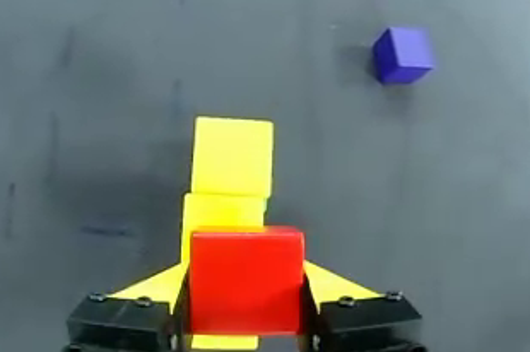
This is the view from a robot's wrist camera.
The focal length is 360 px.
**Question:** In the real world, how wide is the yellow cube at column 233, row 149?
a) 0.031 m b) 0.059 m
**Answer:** a)

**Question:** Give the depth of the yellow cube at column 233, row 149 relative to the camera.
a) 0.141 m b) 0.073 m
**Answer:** a)

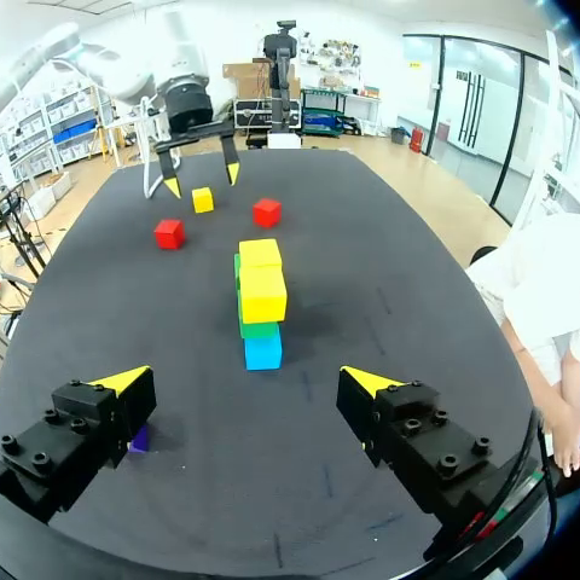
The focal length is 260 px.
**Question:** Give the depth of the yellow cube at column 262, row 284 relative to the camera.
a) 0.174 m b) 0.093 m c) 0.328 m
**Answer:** a)

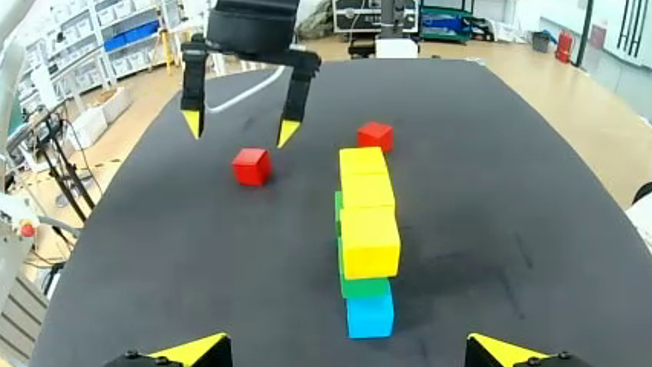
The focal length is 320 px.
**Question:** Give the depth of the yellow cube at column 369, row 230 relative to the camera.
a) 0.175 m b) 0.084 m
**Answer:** a)

